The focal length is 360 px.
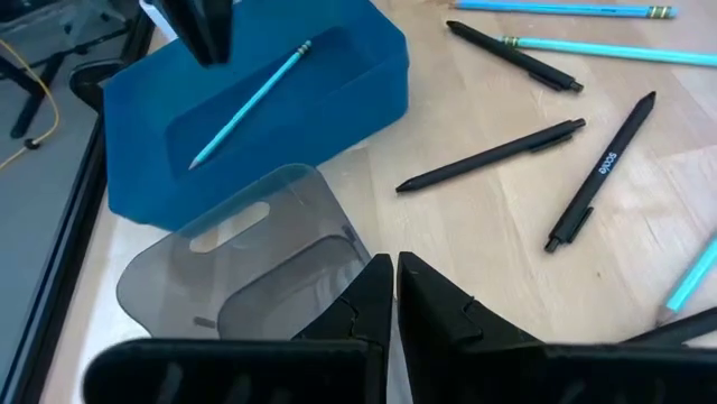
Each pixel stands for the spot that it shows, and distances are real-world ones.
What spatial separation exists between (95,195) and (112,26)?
111.91 inches

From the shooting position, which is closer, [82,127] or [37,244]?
[37,244]

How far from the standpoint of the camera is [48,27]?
2717mm

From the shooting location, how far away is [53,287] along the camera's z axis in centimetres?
32.1

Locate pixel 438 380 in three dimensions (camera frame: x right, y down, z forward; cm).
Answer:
(1.4, 3.2, 6.6)

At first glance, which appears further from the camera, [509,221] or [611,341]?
[509,221]

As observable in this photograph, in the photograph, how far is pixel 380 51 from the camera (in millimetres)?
329

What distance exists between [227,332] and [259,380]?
0.848ft

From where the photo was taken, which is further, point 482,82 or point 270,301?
point 482,82

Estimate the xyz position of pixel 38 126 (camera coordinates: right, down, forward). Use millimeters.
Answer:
(-1884, -463, 2094)

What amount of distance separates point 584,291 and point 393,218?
0.428 feet

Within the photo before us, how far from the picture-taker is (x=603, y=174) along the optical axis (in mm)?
236

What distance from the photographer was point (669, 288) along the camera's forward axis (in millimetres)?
203

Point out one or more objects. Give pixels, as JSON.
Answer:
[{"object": "grey see-through bin", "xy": [248, 264]}]

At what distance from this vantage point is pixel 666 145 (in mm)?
242

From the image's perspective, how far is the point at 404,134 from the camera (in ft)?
1.011

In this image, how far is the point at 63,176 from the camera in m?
1.789

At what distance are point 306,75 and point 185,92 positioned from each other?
135 mm
